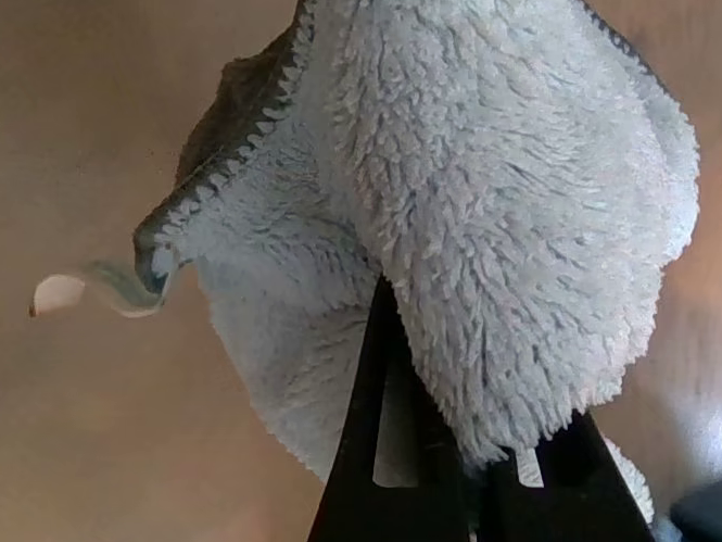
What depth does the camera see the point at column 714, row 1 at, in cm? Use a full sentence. Relative to the camera, the point at column 714, row 1 sits at a depth of 43.6 centimeters.
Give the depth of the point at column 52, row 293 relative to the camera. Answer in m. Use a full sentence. The depth of the point at column 52, row 293 is 0.305 meters.
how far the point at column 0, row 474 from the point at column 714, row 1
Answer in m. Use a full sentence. The distance separating the point at column 0, row 474 and the point at column 714, row 1 is roughly 0.475 meters.
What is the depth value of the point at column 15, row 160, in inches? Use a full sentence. In camera coordinates, the point at column 15, row 160 has a depth of 11.1 inches.
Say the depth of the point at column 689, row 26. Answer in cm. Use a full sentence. From where the picture was taken, the point at column 689, row 26 is about 43.2 centimeters away.
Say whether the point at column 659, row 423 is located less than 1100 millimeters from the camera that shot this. Yep.
